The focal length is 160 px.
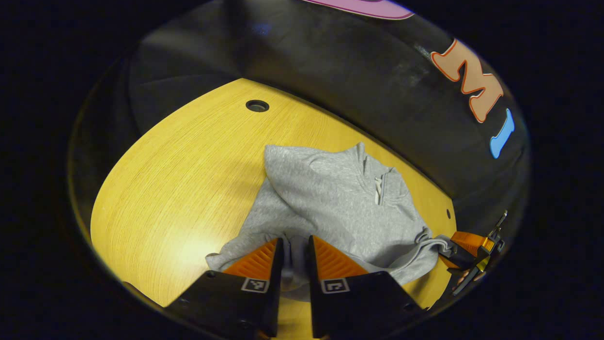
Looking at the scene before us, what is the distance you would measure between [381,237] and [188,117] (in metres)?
0.432

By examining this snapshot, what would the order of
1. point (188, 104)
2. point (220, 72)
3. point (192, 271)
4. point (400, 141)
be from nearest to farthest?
point (192, 271) → point (188, 104) → point (220, 72) → point (400, 141)

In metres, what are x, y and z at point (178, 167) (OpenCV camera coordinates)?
(-0.182, -0.005, 0.175)

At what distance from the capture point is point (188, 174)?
178 millimetres

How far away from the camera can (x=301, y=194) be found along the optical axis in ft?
0.648

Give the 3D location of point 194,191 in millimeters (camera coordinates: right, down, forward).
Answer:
(-142, 31, 169)

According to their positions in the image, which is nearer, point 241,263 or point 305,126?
point 241,263

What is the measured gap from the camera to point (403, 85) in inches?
8.92

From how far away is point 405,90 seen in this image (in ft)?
0.770

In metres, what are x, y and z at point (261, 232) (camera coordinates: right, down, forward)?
(-0.045, 0.080, 0.157)

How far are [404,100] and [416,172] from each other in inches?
11.59

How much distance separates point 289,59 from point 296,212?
0.337m

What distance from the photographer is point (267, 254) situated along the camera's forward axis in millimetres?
99

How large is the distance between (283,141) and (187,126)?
0.618 feet

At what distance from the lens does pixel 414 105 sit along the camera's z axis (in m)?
0.259

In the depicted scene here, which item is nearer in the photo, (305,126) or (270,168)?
(270,168)

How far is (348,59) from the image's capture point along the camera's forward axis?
0.213 m

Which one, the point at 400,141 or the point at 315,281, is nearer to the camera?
the point at 315,281

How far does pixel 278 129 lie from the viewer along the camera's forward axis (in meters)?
0.289

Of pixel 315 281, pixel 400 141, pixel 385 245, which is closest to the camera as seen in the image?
pixel 315 281

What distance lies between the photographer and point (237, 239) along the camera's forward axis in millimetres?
146

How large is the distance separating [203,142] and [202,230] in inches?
6.16

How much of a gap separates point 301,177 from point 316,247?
11.5cm
